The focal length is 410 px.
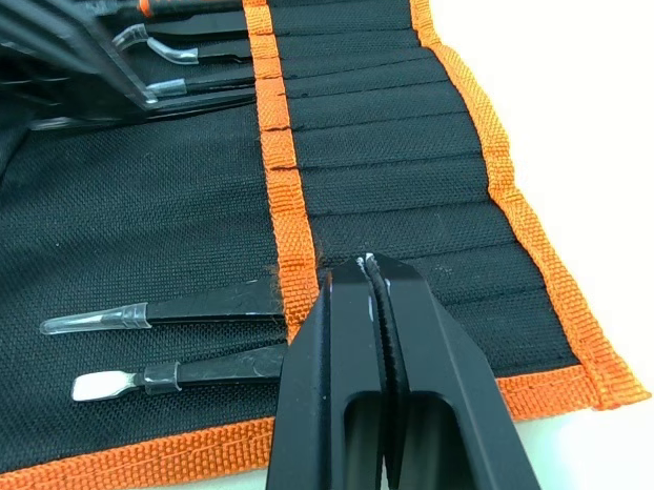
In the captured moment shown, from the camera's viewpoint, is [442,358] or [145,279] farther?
[145,279]

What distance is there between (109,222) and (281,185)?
50 mm

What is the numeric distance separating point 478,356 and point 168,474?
69mm

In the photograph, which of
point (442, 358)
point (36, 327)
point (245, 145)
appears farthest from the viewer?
point (245, 145)

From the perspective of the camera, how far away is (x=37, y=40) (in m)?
0.109

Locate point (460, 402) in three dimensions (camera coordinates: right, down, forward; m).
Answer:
(0.018, 0.022, 0.057)

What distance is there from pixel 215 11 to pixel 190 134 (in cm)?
6.1

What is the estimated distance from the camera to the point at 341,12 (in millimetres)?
167

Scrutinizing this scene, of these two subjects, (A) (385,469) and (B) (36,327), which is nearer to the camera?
(A) (385,469)

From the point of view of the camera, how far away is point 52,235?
0.376 feet

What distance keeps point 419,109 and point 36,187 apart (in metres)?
0.125

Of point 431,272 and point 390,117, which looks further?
point 390,117

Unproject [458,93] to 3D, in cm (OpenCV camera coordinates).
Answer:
(4.7, -5.4, 14.6)

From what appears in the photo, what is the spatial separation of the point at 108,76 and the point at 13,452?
0.329 feet

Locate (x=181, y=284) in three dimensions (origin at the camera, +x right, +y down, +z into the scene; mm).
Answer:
(-38, 10, 108)

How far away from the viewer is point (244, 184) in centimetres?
12.3

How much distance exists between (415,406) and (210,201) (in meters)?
0.086

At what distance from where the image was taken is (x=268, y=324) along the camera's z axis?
0.336 ft

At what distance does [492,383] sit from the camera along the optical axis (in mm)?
60

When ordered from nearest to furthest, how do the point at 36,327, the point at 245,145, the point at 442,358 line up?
the point at 442,358 → the point at 36,327 → the point at 245,145

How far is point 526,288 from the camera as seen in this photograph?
0.106 m

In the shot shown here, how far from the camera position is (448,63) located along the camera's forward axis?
152 mm

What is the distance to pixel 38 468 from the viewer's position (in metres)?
0.087
